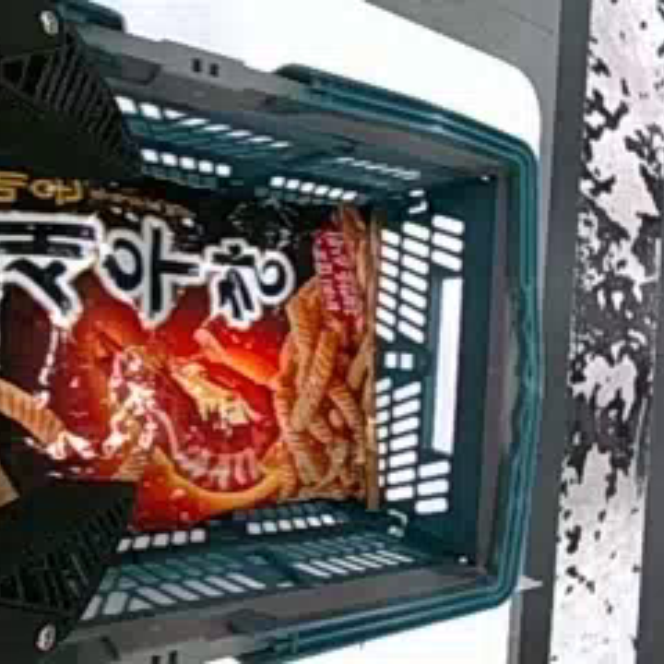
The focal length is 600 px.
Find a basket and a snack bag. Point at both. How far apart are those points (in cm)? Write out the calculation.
Basket: pixel (278, 585), depth ~ 24.5 cm
Snack bag: pixel (156, 344), depth ~ 26.0 cm
Gap in the image plane ~ 11.2 cm
Depth gap = 26.0 - 24.5 = 1.5 cm
Distance = sqrt(gap in the image plane**2 + depth gap**2) = sqrt(11.2**2 + 1.5**2) = 11.3 cm
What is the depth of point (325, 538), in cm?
30.4
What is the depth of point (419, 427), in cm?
31.3
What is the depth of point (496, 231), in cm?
27.2
